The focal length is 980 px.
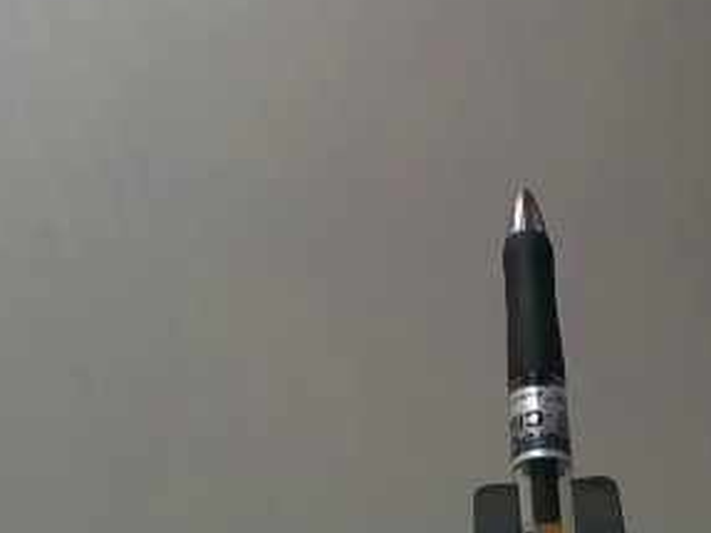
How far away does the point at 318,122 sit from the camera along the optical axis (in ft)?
1.388

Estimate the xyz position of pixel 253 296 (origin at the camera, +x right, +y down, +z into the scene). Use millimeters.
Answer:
(-39, 11, 409)

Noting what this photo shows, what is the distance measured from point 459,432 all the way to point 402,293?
64mm

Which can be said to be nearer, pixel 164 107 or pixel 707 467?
pixel 164 107

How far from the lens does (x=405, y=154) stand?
43.1 centimetres

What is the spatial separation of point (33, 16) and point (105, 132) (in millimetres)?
53

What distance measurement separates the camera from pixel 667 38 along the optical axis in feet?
1.551

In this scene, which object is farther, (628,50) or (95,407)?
(628,50)

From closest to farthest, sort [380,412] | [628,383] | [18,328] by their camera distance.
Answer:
[18,328], [380,412], [628,383]

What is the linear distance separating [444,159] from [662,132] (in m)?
0.117

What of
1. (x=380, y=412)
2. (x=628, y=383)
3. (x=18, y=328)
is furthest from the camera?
(x=628, y=383)

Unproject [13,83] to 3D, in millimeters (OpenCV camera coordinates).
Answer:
(-130, -72, 396)

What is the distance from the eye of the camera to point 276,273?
41.2cm

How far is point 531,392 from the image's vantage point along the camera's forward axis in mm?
180

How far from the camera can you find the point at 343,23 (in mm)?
430

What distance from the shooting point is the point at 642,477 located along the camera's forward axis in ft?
1.449

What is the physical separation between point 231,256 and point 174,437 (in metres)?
0.073

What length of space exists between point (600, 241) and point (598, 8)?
0.384 ft

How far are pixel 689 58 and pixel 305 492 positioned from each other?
28.0 centimetres

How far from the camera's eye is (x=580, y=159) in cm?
45.3

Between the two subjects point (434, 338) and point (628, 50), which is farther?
point (628, 50)

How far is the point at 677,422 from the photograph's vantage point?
44.9 cm

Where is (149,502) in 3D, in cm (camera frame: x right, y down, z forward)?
(-7.5, 8.8, 39.2)
